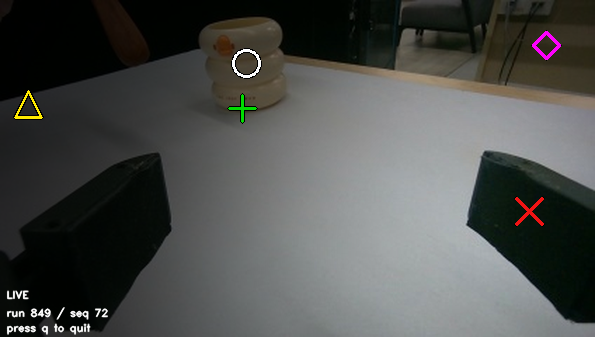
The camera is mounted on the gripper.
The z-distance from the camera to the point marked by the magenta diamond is 46 inches.
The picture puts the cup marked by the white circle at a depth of 14 inches.
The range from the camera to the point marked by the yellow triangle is 19 inches.
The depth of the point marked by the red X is 3 inches.
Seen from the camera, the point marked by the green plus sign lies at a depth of 15 inches.
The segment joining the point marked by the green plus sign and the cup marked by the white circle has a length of 2 inches.
